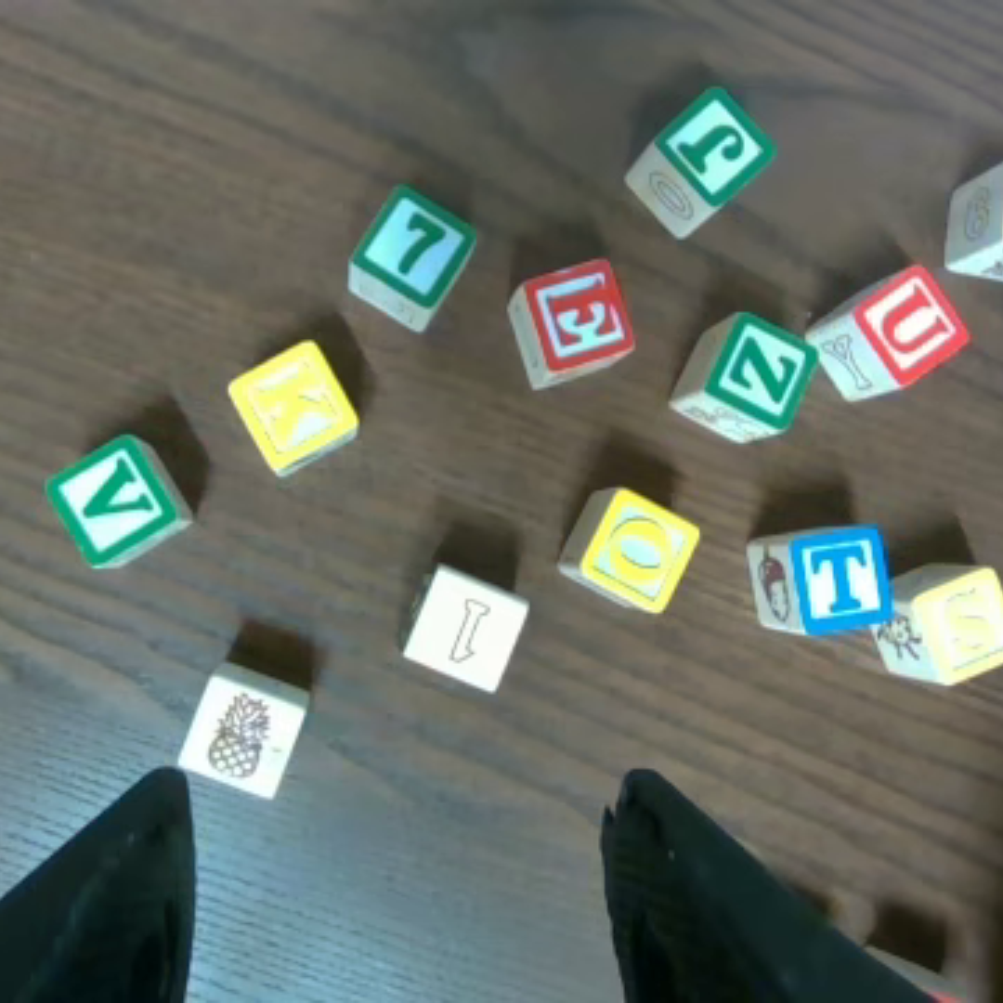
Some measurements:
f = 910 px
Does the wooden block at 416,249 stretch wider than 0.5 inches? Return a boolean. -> true
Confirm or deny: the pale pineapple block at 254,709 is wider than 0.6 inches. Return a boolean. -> true
